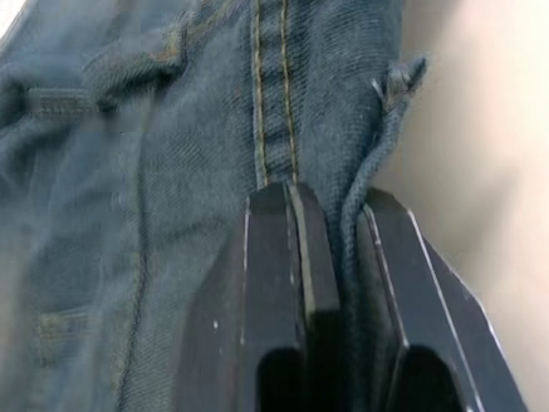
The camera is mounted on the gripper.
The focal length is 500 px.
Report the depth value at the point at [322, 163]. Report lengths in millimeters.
About 88 mm from the camera.
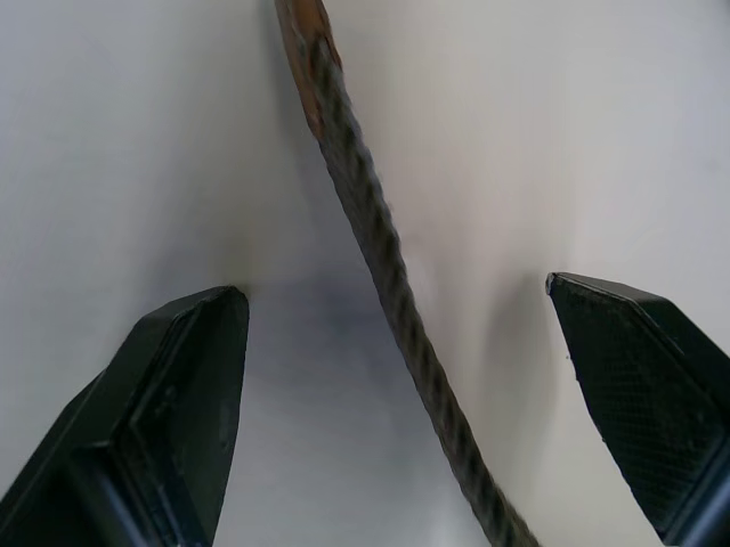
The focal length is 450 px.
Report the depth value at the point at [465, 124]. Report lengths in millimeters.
About 106 mm from the camera.
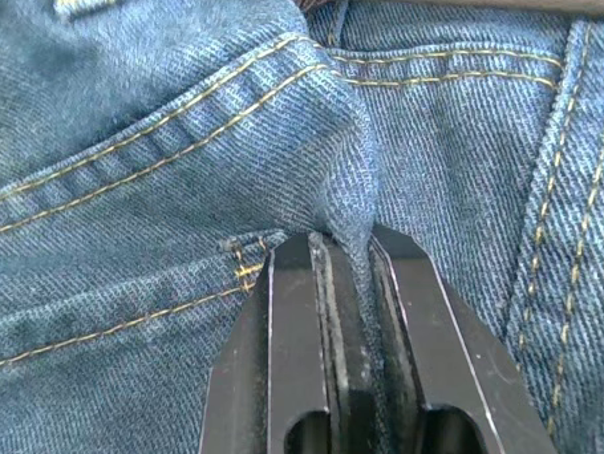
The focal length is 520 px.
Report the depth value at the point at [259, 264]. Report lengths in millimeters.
About 100 mm from the camera.
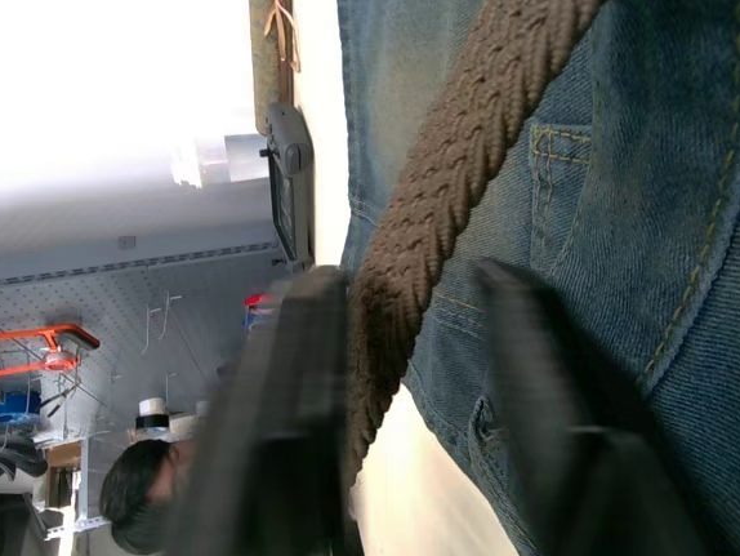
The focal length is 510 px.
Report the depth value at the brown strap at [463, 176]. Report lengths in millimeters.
About 85 mm from the camera.
